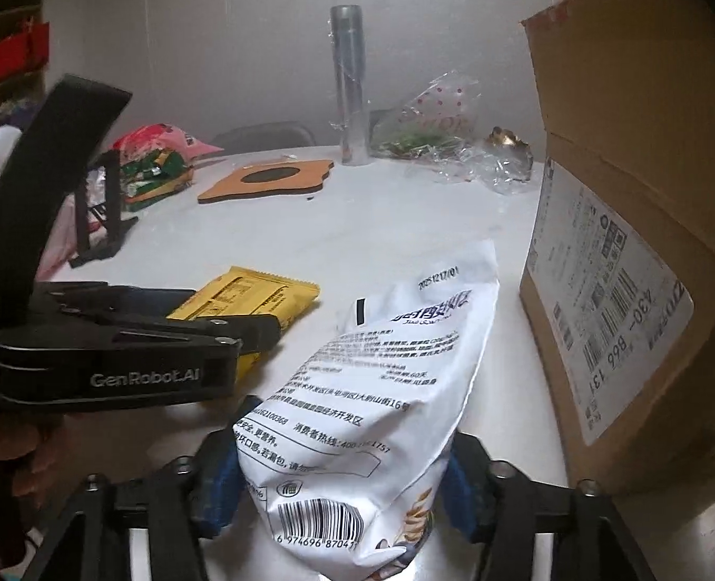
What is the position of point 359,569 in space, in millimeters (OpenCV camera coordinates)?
(2, 79, 68)

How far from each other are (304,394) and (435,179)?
0.434m

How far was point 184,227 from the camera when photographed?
348 millimetres

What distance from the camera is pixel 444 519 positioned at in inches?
3.83

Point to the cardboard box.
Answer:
(645, 237)

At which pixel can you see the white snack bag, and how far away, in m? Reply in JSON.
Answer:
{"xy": [366, 411], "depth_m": 0.084}

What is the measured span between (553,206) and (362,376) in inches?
4.90

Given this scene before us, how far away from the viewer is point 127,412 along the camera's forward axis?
0.136m

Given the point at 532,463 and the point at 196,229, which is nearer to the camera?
the point at 532,463

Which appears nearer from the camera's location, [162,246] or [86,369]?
[86,369]

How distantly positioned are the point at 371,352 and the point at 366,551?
66 millimetres

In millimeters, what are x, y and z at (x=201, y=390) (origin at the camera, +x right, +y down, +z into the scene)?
(-55, 35, 102)

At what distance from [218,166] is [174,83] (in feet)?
2.645

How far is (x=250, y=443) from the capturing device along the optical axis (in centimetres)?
8.8

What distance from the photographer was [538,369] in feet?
0.516

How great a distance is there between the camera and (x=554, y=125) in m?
0.120

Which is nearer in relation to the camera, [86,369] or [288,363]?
[86,369]

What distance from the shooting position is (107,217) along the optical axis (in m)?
0.317

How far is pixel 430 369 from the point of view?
0.093 meters
